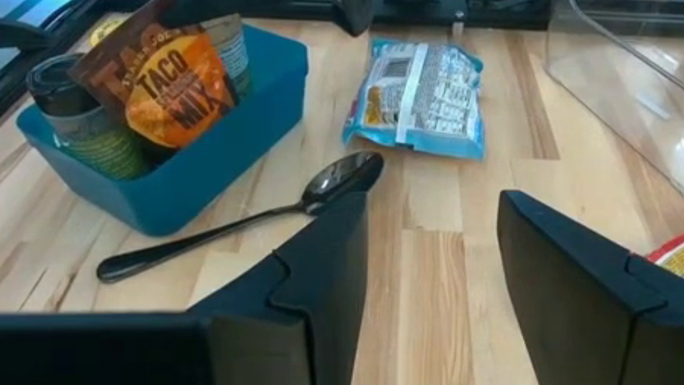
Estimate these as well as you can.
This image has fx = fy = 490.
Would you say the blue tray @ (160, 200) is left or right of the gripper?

Easy: left.

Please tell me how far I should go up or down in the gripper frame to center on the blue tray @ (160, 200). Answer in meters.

It's 0.095 m down in the gripper's frame.

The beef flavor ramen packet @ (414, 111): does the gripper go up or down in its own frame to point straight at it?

Move the gripper down.

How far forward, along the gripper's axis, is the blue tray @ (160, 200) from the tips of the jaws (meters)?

Roughly 0.185 m ahead of the tips.

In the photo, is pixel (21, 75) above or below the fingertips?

In the photo, pixel (21, 75) is above the fingertips.

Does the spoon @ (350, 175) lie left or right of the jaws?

Confirmed: left.

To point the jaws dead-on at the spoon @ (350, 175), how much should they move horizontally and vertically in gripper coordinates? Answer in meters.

Move the gripper 0.044 m left and 0.098 m down.

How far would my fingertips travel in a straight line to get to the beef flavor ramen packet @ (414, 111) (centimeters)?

About 29.5 cm.

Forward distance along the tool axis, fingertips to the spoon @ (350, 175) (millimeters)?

229 mm more.

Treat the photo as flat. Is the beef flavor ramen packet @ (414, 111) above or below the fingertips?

The beef flavor ramen packet @ (414, 111) appears above the fingertips in the photo.

